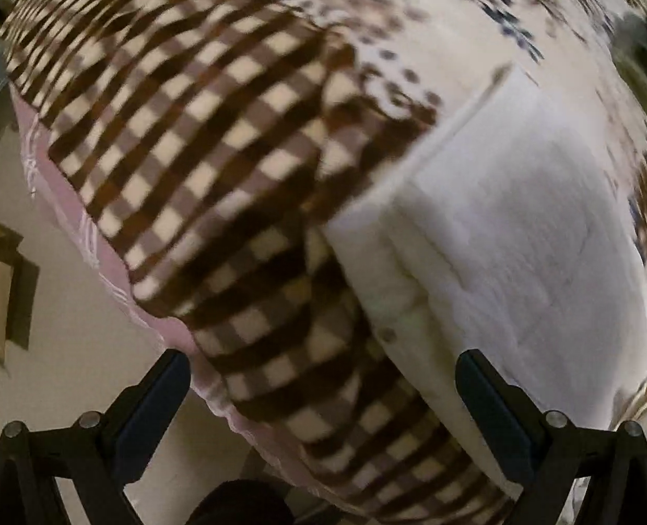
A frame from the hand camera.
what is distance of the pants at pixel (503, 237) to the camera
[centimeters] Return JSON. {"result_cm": 15.8}
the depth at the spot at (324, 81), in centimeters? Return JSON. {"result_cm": 16.5}
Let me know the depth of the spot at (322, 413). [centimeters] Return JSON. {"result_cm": 15.5}
